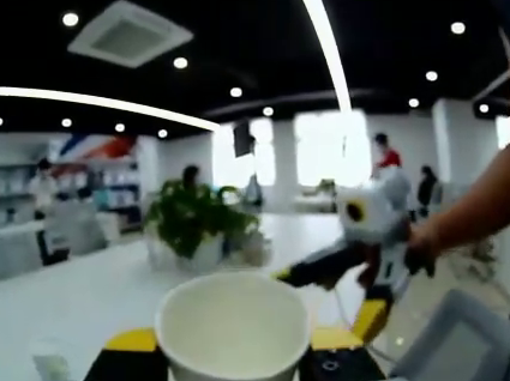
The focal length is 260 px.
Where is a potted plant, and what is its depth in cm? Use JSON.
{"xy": [193, 218], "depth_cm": 74.6}
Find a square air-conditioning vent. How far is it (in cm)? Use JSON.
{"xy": [126, 35], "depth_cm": 171.8}
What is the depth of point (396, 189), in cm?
24.2
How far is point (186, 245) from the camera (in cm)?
79.3
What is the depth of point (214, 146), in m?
5.935
